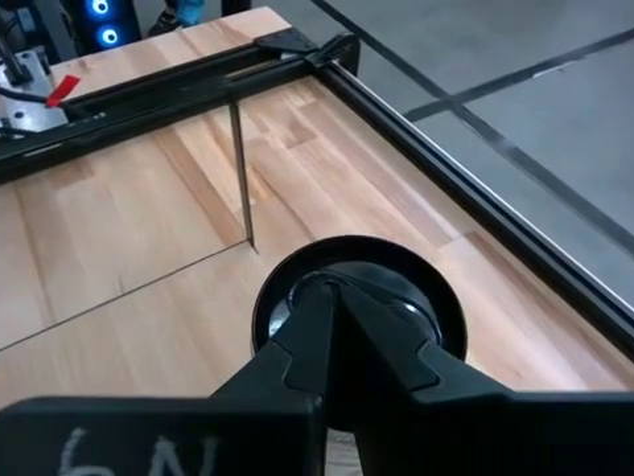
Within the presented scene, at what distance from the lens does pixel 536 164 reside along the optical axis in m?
1.646

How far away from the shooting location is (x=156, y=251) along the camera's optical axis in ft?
1.183

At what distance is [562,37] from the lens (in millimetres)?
2200

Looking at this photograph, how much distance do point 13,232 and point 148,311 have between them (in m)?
0.190

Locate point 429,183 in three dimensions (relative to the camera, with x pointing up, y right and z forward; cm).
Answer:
(5.3, 10.9, 42.0)

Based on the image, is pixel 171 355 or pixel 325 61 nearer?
pixel 171 355

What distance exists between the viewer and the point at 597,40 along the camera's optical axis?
2192 mm

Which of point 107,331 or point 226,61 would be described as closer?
point 107,331

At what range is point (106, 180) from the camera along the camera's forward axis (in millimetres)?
408

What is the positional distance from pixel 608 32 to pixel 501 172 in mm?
1309

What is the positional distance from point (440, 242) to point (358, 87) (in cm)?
20.8

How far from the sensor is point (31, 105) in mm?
420

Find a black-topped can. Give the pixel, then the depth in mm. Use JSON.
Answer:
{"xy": [408, 283], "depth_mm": 118}

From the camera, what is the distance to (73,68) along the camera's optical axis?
517mm

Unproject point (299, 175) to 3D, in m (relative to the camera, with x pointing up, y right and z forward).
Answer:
(0.062, -0.018, 0.420)

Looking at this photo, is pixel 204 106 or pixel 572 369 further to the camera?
pixel 204 106

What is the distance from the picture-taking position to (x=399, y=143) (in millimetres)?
442

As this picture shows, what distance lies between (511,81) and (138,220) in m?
2.023
